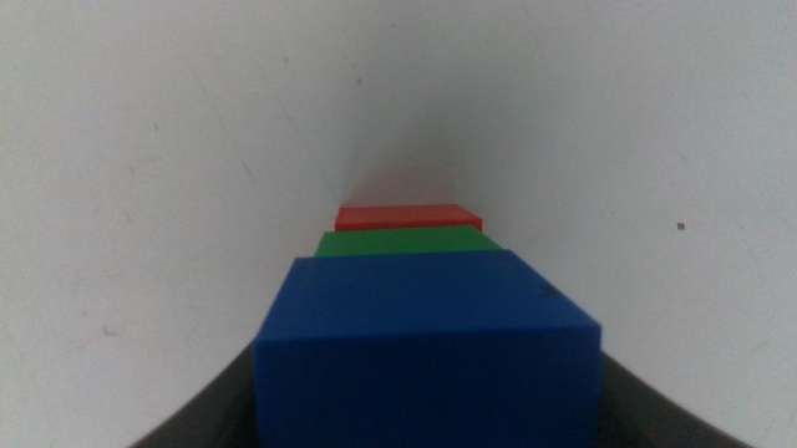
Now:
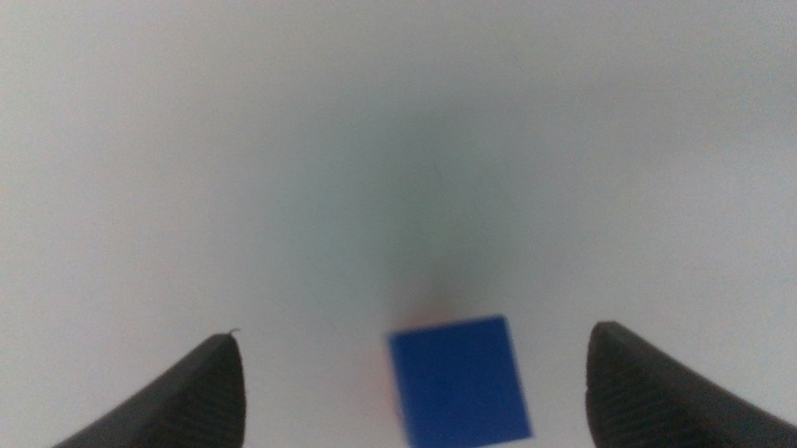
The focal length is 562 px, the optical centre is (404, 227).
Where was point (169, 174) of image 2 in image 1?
out of view
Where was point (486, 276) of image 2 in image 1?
[488, 102]
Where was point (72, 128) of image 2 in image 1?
out of view
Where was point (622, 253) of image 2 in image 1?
[726, 88]
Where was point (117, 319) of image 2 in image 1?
out of view
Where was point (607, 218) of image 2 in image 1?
[718, 22]
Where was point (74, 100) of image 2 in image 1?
out of view
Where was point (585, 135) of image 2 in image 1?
out of view
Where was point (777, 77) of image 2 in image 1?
out of view
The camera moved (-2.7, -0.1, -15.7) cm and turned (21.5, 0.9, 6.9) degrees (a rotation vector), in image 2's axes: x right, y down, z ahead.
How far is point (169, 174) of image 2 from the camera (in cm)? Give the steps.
Match in image 1: out of view, so can't triangulate
Depth ≈ 39.7 cm
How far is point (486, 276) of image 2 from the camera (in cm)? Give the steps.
Match in image 1: (488, 102)
Lens distortion: small
Corrected for the turn = (488, 102) rotated by (-21.5, -0.9, -6.9) degrees = (475, 307)
Disparity in y = 307 - 276 = 31 px
Pixels from centre = 307 - 227 = 80 px
Depth = (focal length * move down - pixels from centre * move ahead) / disparity = (562 * (-0.1) - 80 * (-15.7)) / 31 = (-56.2 - (-1256)) / 31 = 1199.8 / 31 = 38.7 cm
